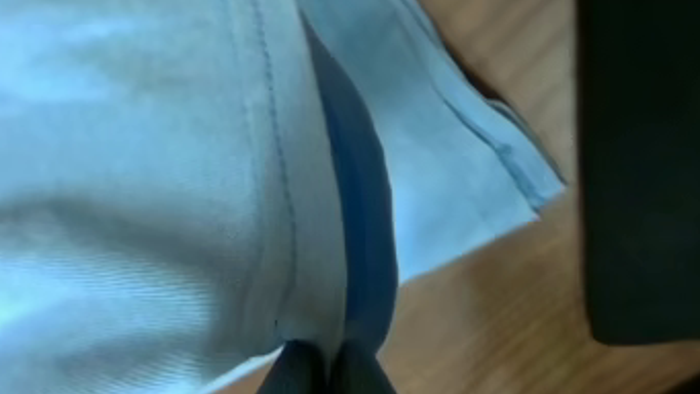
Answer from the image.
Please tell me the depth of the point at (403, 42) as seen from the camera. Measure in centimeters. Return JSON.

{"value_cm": 20.4}

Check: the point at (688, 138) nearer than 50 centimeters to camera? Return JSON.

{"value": true}

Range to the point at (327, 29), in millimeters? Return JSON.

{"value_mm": 204}

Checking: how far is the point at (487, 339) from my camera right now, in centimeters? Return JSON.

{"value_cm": 26.7}

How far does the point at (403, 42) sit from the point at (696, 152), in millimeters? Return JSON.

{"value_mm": 100}

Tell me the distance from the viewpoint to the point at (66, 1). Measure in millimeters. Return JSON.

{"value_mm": 199}

